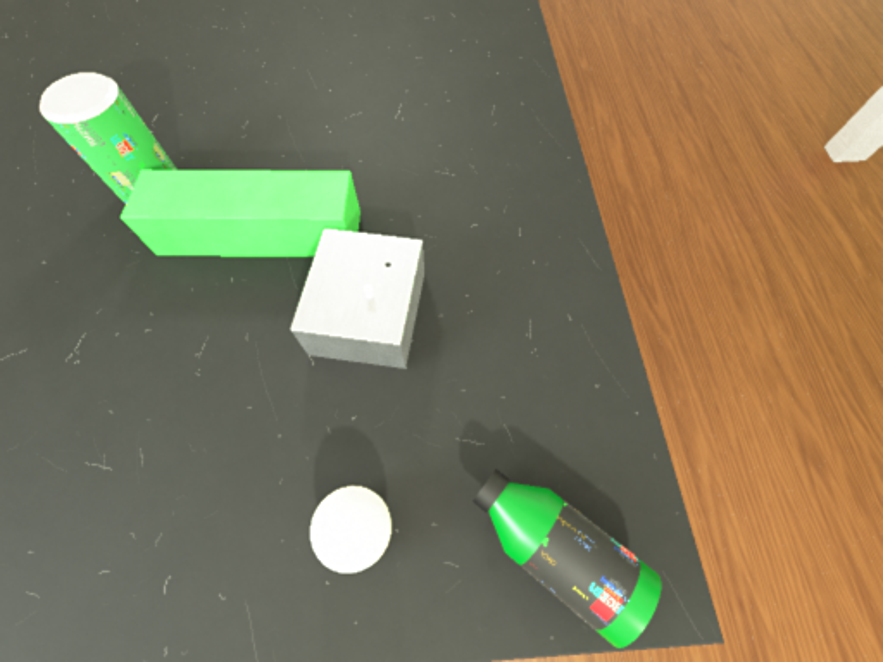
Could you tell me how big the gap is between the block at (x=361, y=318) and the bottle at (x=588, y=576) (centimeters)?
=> 12.0 cm
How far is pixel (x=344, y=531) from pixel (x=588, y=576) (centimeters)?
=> 16.2 cm
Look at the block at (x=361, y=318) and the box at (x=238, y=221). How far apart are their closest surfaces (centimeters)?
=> 0.7 cm
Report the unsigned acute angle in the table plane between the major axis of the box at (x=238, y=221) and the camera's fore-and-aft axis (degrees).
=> 89°
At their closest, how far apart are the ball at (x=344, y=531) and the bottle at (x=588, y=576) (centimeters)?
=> 6.2 cm
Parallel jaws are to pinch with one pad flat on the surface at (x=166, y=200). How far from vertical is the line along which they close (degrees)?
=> 0°
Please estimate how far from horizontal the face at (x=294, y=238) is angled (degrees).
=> 90°
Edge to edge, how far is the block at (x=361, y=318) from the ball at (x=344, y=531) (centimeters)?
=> 11.0 cm
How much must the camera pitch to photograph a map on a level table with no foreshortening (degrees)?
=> 26°
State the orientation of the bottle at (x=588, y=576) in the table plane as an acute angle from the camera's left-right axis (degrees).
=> 39°
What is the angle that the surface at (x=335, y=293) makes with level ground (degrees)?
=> 0°
